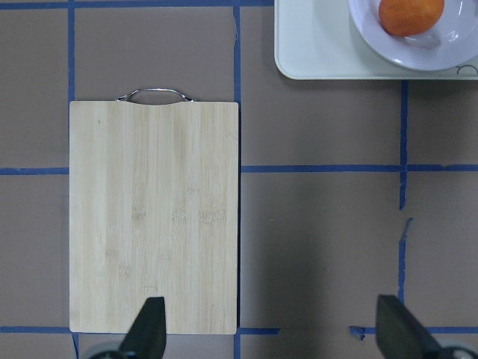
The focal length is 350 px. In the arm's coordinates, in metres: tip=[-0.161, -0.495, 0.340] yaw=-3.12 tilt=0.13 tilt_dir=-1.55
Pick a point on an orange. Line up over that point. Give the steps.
Orange: pixel (404, 18)
Spot straight below the gripper: (252, 224)
Offset right in the picture ≈ 0.203 m
Offset up in the picture ≈ 0.271 m
Picture right, in the arm's axes = (cos(yaw), sin(yaw)) = (cos(-3.12), sin(-3.12)) = (-1.000, -0.022)
Picture up, in the arm's axes = (-sin(yaw), cos(yaw)) = (0.022, -1.000)
Move = offset right × picture right + offset up × picture up = 0.203 × (-1.000, -0.022) + 0.271 × (0.022, -1.000) = (-0.197, -0.275) m
Goal = tip + move = (-0.161, -0.495) + (-0.197, -0.275) = (-0.358, -0.770) m
Distance to move = √((-0.197)² + (-0.275)²) = 0.338 m
Already lined up (within 0.02 m)? 0.338 ≥ 0.02, so no
